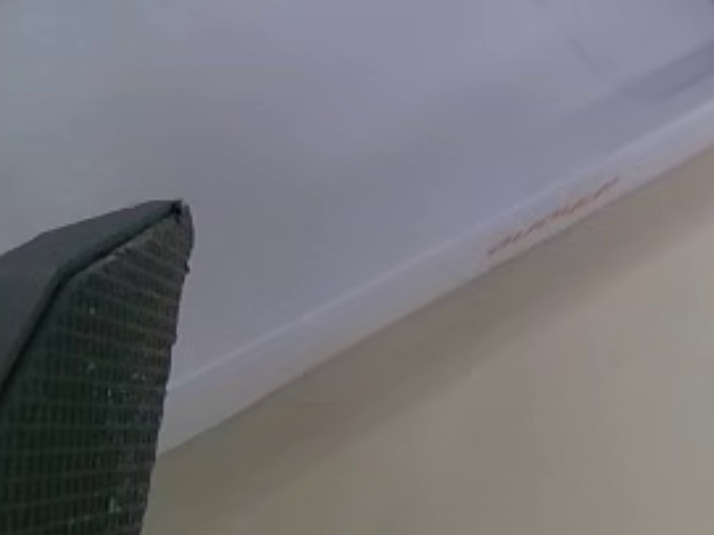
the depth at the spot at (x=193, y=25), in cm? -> 20.2 centimeters
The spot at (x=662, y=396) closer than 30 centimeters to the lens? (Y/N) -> Y
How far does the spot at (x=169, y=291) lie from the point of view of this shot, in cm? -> 9.8 centimeters
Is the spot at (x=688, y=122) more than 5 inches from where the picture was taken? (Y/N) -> Y
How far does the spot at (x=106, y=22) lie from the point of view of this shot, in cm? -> 19.8 centimeters
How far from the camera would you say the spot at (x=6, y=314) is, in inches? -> 2.9 inches
